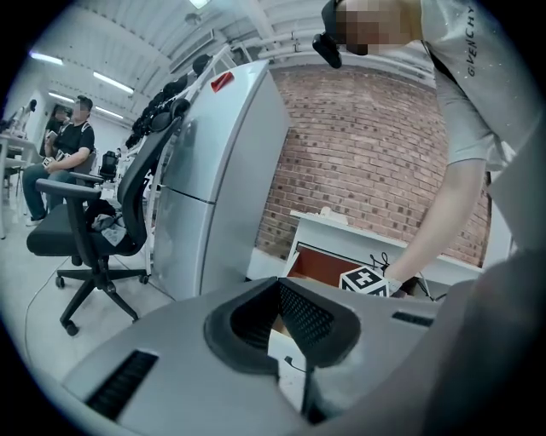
[INFO] lens-to-point [197, 157] distance: 0.525 meters
[INFO] brick wall (x, y): [367, 152]
[INFO] range to point [165, 240]: 0.606 meters
